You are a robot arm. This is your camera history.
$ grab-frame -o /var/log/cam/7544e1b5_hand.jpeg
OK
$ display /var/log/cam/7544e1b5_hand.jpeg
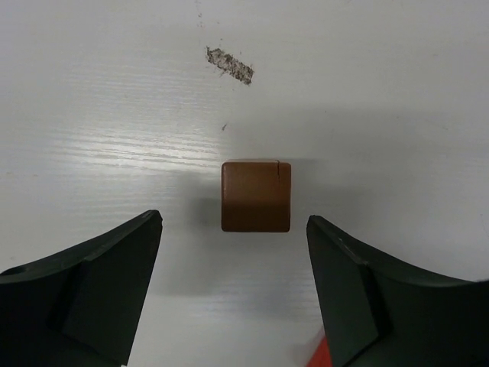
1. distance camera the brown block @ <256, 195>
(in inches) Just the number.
4.9
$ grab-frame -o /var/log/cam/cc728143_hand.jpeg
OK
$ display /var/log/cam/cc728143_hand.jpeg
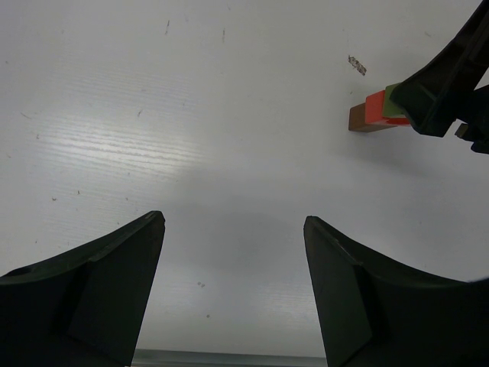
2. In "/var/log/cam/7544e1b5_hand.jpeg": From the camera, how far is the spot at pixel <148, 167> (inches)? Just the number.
7.2
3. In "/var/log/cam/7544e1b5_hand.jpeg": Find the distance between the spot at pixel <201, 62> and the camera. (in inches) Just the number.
6.9
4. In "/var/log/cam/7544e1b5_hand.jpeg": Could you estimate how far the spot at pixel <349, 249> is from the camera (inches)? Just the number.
3.8
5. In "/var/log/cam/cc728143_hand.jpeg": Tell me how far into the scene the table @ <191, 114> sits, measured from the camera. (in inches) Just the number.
13.8
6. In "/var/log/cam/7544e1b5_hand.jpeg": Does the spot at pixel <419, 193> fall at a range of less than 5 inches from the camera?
No.
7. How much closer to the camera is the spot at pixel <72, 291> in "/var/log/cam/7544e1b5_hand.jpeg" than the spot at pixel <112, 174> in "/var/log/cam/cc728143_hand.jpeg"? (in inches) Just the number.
10.3
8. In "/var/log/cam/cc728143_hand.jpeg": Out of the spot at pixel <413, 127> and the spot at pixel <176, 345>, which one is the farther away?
spot at pixel <176, 345>
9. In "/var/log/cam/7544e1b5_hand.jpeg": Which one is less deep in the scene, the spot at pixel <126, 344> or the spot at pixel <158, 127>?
spot at pixel <126, 344>
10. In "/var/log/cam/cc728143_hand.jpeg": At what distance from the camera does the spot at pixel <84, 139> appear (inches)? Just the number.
13.0
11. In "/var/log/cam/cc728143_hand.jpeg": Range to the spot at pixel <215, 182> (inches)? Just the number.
14.1
